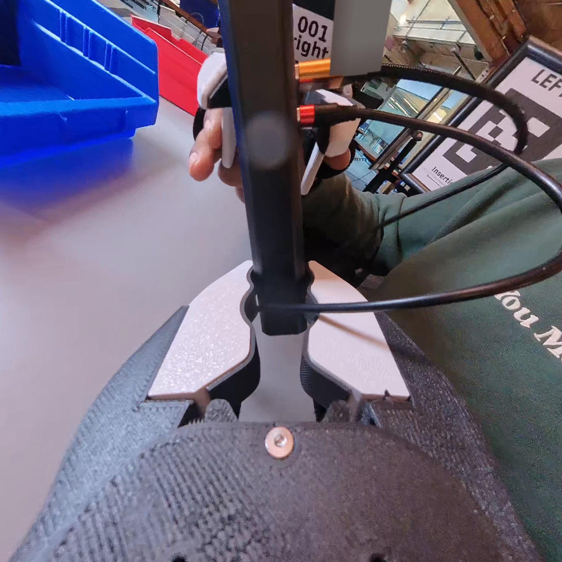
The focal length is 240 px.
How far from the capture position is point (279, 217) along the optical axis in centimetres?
9.1

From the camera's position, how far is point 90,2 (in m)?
0.239

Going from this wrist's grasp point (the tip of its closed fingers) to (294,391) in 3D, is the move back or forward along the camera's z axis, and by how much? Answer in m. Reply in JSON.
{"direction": "forward", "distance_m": 0.043}

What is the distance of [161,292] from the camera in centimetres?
18.4

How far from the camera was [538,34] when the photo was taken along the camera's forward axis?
3780mm

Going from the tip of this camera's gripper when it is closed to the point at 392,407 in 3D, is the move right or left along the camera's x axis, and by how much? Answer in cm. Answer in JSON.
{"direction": "right", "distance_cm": 2.9}

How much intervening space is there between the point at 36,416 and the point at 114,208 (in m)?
0.171

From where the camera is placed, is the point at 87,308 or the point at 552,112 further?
the point at 552,112

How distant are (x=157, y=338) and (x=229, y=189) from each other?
0.320 m

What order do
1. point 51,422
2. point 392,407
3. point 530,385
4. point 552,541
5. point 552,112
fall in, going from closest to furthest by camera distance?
point 392,407, point 51,422, point 552,541, point 530,385, point 552,112

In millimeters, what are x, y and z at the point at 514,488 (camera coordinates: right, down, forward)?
(155, 137, 156)

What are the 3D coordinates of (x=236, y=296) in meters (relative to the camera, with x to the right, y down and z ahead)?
(-0.019, 0.006, 0.099)

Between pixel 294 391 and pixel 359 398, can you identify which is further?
pixel 294 391

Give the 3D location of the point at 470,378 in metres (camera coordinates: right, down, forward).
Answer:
(0.158, 0.081, 0.197)

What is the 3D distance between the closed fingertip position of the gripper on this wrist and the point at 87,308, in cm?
12.5

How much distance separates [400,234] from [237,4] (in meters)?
0.357

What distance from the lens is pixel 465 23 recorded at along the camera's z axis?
3814mm

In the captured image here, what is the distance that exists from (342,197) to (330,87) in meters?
0.238

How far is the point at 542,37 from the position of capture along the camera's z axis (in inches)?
147.82

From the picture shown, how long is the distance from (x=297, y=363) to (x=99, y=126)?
28.4cm

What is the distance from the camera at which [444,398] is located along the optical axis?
62 millimetres

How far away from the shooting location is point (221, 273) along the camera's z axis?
23.2 centimetres

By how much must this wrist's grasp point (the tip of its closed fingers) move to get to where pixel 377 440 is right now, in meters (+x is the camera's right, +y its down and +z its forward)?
(0.021, 0.043, -0.094)

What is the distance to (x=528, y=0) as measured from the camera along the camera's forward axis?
3.465m

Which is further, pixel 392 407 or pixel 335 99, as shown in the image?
pixel 335 99

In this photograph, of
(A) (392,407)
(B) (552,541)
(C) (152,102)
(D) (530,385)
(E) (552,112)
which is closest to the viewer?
(A) (392,407)

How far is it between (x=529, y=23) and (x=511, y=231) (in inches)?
256.35
